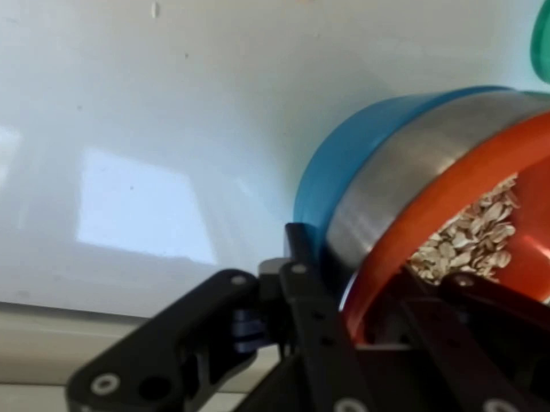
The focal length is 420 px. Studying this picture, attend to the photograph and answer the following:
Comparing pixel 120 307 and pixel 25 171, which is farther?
pixel 120 307

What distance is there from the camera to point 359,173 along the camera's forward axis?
0.442 feet

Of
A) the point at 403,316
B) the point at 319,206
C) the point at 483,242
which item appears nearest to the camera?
the point at 403,316

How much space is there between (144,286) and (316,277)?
114 mm

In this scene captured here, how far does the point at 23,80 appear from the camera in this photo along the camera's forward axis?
0.15 m

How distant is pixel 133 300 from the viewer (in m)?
0.21

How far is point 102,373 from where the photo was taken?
0.271 ft

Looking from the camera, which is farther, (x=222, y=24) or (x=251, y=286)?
(x=222, y=24)

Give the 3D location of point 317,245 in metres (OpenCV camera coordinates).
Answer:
(0.014, 0.013, 0.144)

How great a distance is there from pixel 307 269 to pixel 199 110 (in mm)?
87

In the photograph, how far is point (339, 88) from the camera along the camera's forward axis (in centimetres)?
19.4

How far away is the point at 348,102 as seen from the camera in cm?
19.9

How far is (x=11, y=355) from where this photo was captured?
7.64 inches

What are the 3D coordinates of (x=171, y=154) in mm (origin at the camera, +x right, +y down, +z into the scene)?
(-45, -23, 180)

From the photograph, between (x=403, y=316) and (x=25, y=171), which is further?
(x=25, y=171)

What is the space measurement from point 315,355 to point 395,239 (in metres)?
0.04

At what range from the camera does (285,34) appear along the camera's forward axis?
175mm

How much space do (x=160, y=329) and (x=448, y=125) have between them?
9.4 cm

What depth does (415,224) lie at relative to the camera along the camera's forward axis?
4.39 inches

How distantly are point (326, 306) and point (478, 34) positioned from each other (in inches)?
6.78

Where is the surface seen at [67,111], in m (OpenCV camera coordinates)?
(-0.080, -0.037, 0.157)

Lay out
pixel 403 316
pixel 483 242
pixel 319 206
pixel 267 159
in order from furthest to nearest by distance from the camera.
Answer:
pixel 267 159 → pixel 483 242 → pixel 319 206 → pixel 403 316

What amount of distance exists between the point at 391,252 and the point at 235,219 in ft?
0.34
